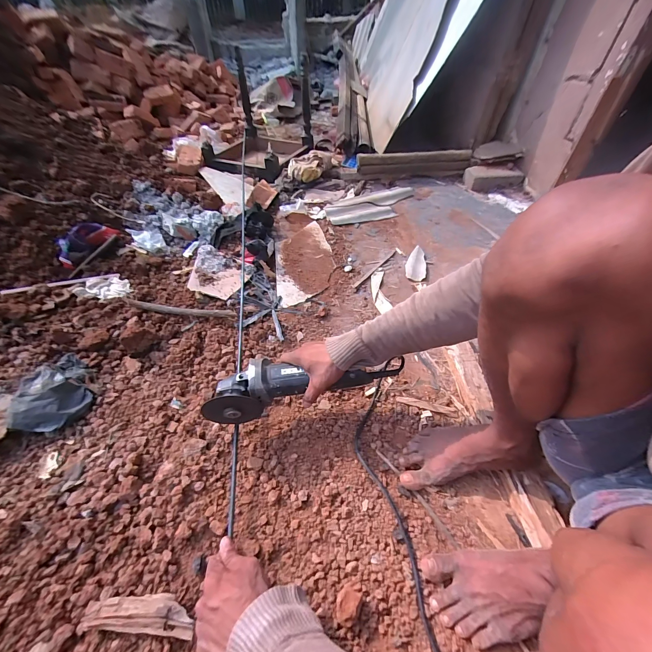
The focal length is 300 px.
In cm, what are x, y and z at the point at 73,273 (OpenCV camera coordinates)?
(-67.0, -13.9, 79.6)

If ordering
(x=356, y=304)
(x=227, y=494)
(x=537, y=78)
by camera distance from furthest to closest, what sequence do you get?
(x=537, y=78)
(x=356, y=304)
(x=227, y=494)

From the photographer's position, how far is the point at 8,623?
0.381m

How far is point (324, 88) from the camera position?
7.083 ft

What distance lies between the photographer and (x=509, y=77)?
1069 millimetres

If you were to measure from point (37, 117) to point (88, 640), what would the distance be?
4.759 ft

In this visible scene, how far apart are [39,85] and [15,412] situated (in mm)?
1562

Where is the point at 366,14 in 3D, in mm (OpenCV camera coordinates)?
(267, -2037, 1957)

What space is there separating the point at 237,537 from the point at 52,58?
7.405 ft

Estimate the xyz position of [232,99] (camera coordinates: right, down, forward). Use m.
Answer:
(-0.643, -1.556, 2.060)

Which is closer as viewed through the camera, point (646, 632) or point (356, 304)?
point (646, 632)

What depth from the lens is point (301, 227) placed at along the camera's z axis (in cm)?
106.3

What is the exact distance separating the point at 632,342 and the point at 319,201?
109.4 centimetres

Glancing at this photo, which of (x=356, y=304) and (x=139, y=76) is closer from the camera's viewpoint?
(x=356, y=304)

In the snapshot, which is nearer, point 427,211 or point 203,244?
point 203,244

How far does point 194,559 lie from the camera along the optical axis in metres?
0.438

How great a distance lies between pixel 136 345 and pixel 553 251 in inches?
29.76

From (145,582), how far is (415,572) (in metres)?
0.385

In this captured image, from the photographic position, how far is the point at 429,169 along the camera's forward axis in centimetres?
126.2

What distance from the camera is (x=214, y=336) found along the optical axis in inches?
28.24

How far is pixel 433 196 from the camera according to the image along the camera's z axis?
46.98 inches

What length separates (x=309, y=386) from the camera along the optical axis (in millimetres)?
501

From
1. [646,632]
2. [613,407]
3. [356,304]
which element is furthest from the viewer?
[356,304]
